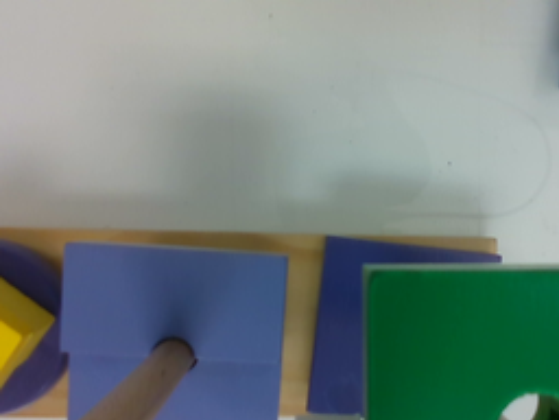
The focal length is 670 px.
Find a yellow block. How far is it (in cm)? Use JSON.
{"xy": [25, 320], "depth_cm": 26.9}
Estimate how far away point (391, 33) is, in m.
0.33
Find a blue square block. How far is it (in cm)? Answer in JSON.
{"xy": [132, 298], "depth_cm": 23.8}
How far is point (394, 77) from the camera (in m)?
0.33
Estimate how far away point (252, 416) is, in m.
0.25
